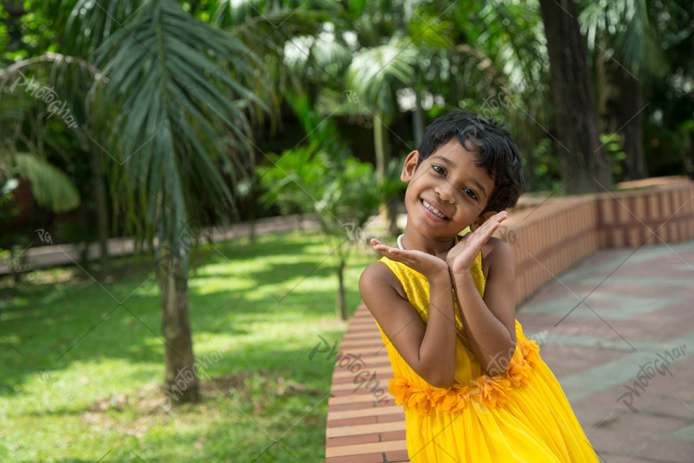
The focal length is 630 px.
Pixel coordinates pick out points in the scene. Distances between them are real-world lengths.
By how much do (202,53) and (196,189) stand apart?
2.23ft

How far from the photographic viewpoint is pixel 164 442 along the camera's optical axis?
3.29 metres

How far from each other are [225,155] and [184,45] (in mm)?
548

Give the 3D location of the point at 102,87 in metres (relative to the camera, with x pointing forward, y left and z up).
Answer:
(3.23, 1.26, 0.74)

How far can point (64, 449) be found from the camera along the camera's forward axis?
3.28 metres

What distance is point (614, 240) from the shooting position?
730 cm

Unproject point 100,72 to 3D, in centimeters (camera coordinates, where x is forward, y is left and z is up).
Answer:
(334, 132, 85)

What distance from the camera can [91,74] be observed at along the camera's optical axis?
3.63 m

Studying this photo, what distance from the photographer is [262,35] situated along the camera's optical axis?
12.5 feet

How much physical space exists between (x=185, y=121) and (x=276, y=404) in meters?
1.85

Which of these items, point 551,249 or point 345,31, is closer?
point 551,249

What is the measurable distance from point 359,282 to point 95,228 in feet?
35.2

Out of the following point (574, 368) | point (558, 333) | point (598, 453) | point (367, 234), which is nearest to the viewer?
point (598, 453)

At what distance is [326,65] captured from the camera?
789cm

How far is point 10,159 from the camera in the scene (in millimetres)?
4922

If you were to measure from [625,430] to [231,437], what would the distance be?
1.94 m

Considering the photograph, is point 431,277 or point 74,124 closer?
point 431,277

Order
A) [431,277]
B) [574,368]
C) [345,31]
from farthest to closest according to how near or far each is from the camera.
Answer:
[345,31]
[574,368]
[431,277]

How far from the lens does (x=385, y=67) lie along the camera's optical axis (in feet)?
21.1

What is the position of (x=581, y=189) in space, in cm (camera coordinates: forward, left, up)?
(754, -282, 51)

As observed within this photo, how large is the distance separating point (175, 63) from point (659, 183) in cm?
728

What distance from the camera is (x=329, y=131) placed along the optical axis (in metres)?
6.36
